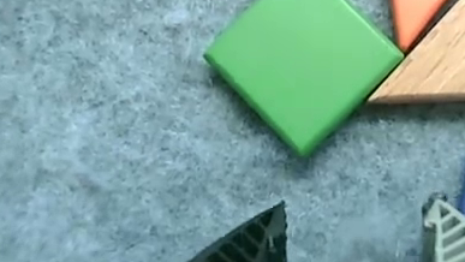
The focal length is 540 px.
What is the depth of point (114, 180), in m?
0.14
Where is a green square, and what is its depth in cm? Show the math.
Position in the image: (302, 55)
Endpoints: (252, 6), (355, 109)
Size in the image = √((355 − 252)² + (109 − 6)²) = 146 px
Physical size ≈ 3.5 cm
Depth = focal length × physical size ÷ size in the image = 540 × 3.5 ÷ 146 = 12.9 cm
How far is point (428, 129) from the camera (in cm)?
13.7
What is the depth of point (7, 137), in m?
0.14
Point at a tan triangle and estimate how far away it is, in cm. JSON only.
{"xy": [461, 61], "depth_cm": 12.9}
